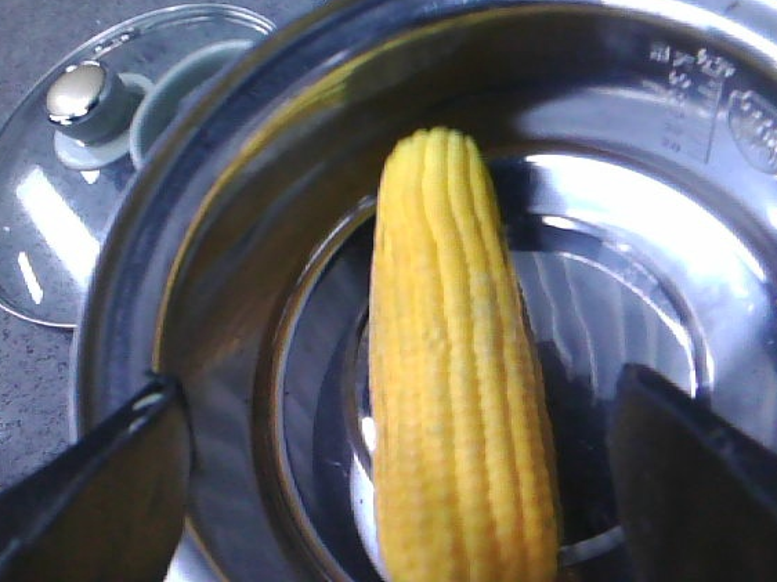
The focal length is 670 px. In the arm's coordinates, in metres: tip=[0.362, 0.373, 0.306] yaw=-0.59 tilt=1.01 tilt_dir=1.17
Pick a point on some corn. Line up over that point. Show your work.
Corn: at (463, 458)
Spot straight below the gripper: (487, 526)
Gap right in the picture: about -0.004 m
Gap up in the picture: about 0.018 m
Picture right, in the arm's axes = (cos(yaw), sin(yaw)) = (cos(-0.59), sin(-0.59)) = (0.831, -0.556)
Picture up, in the arm's axes = (-sin(yaw), cos(yaw)) = (0.556, 0.831)
Move = gap right * picture right + gap up * picture up = -0.004 * (0.831, -0.556) + 0.018 * (0.556, 0.831) = (0.007, 0.017) m
New position = tip + move = (0.362, 0.373) + (0.007, 0.017) = (0.369, 0.390) m
Length of the move = sqrt(0.007^2 + 0.017^2) = 0.018 m
Lined up to begin with (within 0.02 m)? 0.018 < 0.02, so yes
